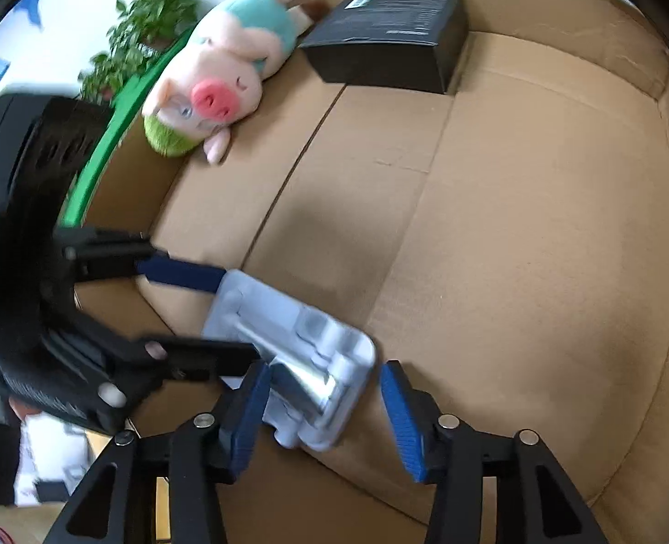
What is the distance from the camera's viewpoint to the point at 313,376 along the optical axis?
121mm

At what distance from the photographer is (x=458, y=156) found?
0.445 feet

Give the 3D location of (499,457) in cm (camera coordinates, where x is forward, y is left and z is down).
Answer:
(6.0, -5.0, 5.4)

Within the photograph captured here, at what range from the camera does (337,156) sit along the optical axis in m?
0.171

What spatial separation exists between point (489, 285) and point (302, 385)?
98mm

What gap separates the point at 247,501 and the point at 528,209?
0.597 ft

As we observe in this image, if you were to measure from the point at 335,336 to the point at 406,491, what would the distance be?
8.9 cm

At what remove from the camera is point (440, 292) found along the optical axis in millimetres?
126

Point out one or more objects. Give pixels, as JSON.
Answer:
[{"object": "plant", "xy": [146, 31]}]

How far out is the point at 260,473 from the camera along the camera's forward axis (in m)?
0.102

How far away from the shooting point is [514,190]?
11.8cm

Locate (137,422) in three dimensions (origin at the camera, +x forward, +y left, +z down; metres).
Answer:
(0.088, 0.086, 0.064)

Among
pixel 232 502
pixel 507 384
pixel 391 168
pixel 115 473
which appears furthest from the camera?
pixel 391 168

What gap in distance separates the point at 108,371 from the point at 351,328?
0.357 ft

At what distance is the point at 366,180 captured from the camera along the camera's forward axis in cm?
15.7

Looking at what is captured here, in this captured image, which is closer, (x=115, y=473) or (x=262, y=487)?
(x=115, y=473)

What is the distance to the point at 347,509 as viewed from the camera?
97mm

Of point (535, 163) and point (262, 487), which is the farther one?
point (535, 163)
